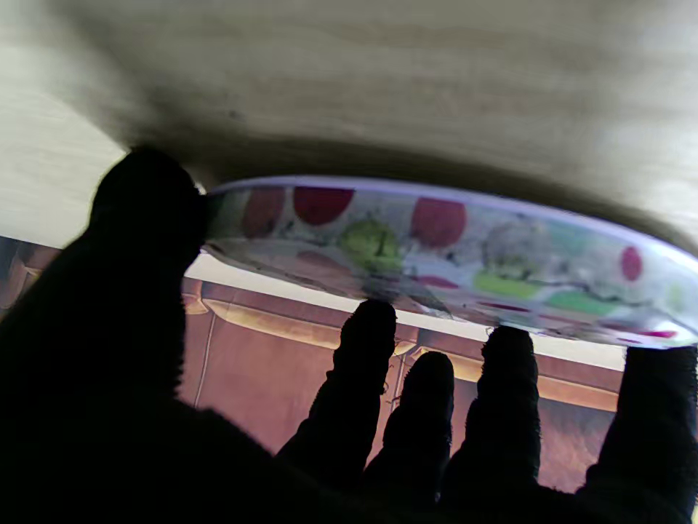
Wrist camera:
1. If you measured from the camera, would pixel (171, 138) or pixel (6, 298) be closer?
pixel (171, 138)
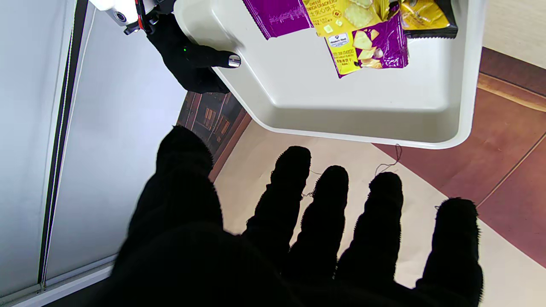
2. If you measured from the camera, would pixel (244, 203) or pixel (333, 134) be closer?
pixel (333, 134)
